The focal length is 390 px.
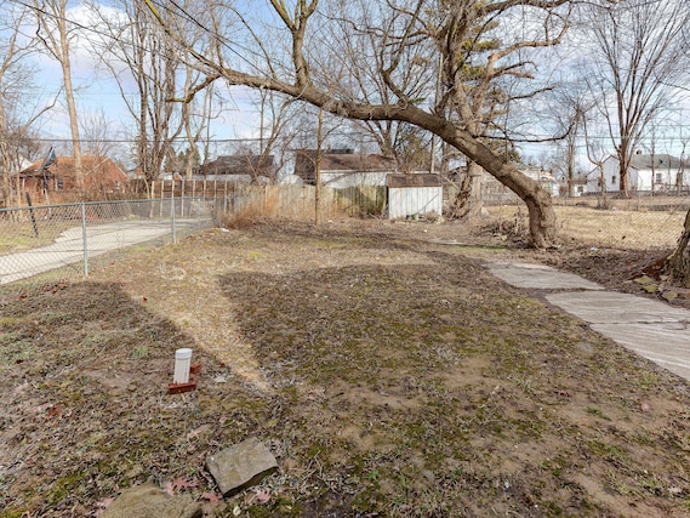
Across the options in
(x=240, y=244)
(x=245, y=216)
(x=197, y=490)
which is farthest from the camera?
(x=245, y=216)

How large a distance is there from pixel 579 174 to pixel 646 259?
61049mm

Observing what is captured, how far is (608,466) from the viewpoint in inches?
72.8

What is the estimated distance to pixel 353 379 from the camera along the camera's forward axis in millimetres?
2793

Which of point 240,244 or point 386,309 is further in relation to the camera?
point 240,244

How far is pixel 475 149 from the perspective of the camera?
793cm

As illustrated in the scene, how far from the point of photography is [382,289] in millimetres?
5265

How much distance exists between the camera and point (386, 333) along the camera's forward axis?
3696 mm

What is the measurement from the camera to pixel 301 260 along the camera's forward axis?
745 centimetres

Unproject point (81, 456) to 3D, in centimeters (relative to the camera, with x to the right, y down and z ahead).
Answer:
(-130, 98, 192)

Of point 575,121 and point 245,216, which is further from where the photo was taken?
point 245,216

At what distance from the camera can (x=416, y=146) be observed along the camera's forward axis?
23091 mm

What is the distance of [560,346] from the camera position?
133 inches

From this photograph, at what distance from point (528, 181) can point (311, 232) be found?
6.09 m

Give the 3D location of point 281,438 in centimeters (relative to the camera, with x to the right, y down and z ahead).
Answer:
(-34, 97, 212)

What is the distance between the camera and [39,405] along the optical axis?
7.82 feet

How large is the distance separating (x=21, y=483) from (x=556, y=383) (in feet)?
9.98

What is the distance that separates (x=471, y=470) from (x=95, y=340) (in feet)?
10.6

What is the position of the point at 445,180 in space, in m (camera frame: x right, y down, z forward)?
(4.65, -3.65, 18.35)

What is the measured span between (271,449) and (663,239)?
10557 millimetres

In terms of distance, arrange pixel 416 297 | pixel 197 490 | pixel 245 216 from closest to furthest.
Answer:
pixel 197 490, pixel 416 297, pixel 245 216

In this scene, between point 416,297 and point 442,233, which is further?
point 442,233

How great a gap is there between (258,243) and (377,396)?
7320 millimetres
